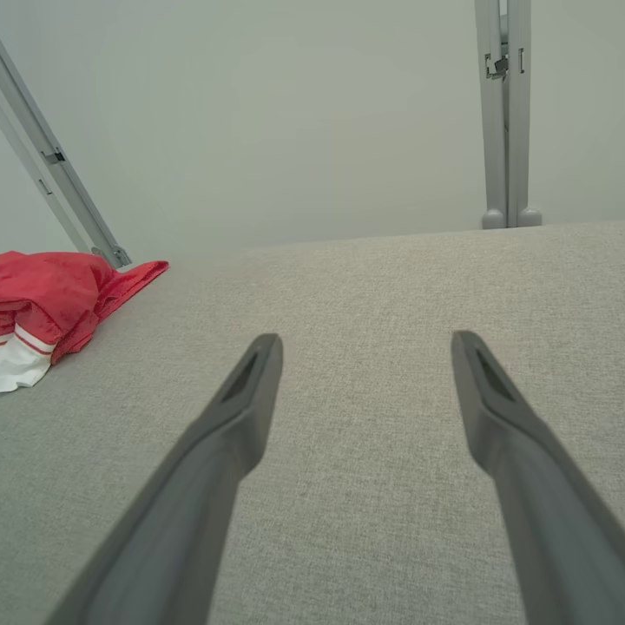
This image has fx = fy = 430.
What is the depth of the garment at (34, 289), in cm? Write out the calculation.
True size ≈ 13.1 cm
Edge pixels: (2, 254), (85, 344)
Apparent size = √((85 − 2)² + (344 − 254)²) = 122 px
Distance from the camera = focal length × true size ÷ apparent size = 430 × 13.1 ÷ 122 = 46.2 cm
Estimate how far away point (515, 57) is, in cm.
66.1
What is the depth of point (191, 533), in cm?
6.1
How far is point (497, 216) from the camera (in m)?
0.817
